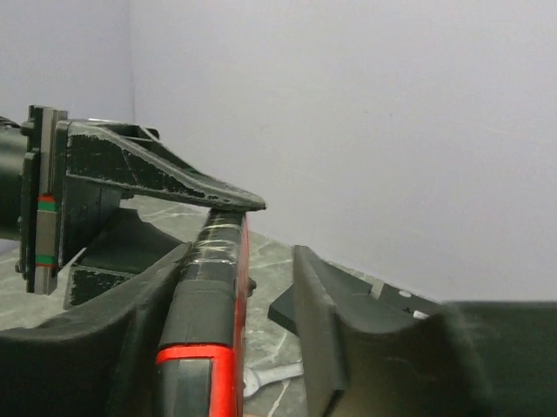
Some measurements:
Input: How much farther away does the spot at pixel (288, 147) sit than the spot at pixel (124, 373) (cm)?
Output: around 61 centimeters
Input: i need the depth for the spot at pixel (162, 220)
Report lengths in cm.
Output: around 76 centimeters
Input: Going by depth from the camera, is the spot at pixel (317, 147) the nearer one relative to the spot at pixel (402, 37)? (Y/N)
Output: N
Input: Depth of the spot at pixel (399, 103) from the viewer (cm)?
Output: around 58 centimeters
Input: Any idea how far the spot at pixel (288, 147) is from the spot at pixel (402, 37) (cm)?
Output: around 25 centimeters
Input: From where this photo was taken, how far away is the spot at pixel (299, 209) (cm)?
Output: around 72 centimeters
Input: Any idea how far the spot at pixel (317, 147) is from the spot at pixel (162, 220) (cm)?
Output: around 35 centimeters
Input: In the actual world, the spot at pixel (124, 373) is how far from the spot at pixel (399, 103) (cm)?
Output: around 58 centimeters
